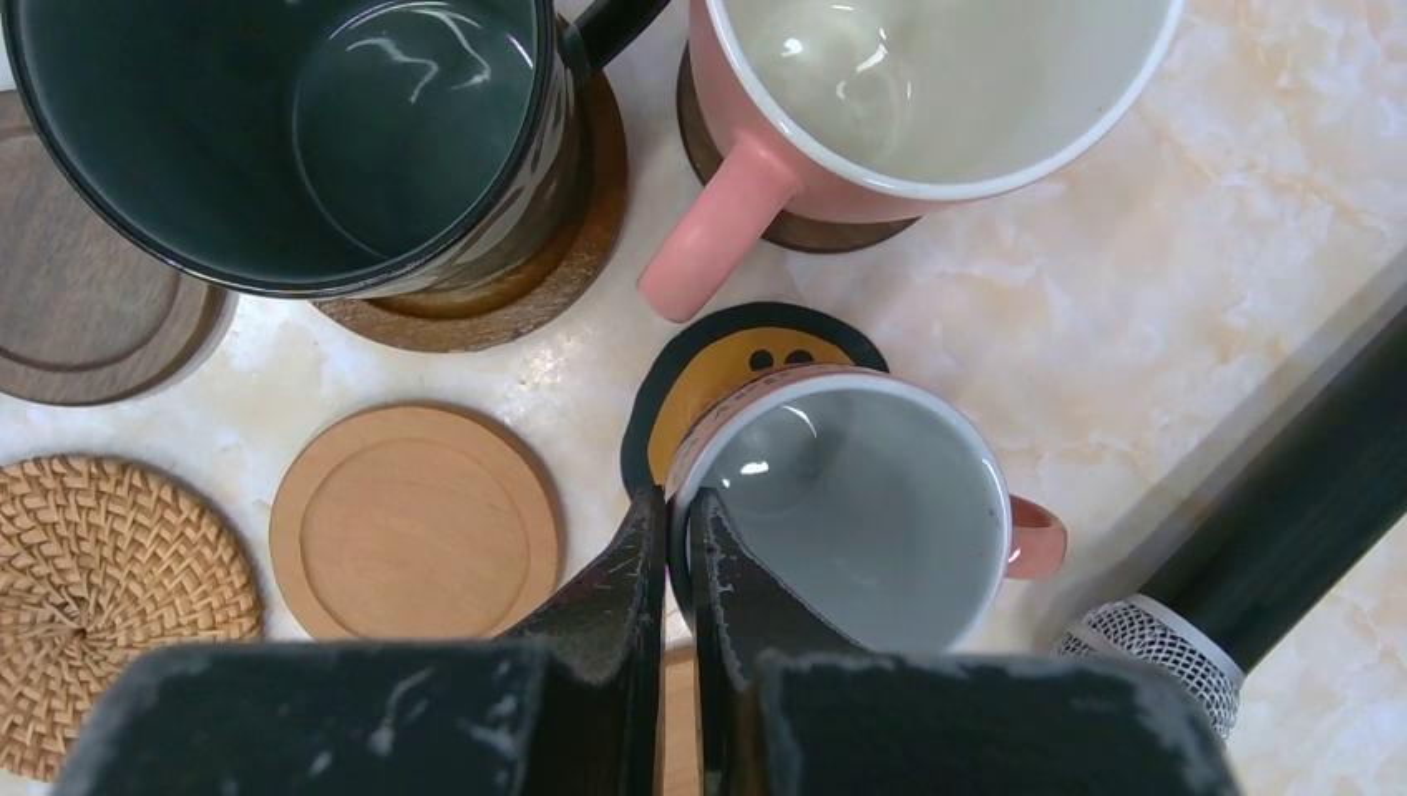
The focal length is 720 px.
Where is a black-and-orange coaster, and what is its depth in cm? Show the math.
Position in the image: (729, 355)
Edge pixels: (626, 428), (838, 321)
Size in pixels = √((838 - 626)² + (428 - 321)²) = 237 px
Real size ≈ 7.5 cm
Distance = focal length · real size / size in pixels = 720 · 7.5 / 237 = 22.8 cm
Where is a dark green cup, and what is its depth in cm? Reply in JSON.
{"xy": [299, 133], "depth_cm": 19.6}
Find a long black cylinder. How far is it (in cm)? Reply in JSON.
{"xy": [1309, 498], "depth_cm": 21.6}
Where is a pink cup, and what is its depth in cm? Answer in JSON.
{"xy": [896, 98], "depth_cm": 21.5}
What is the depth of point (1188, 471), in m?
0.24
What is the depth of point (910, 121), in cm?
21.2
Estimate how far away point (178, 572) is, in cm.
22.0
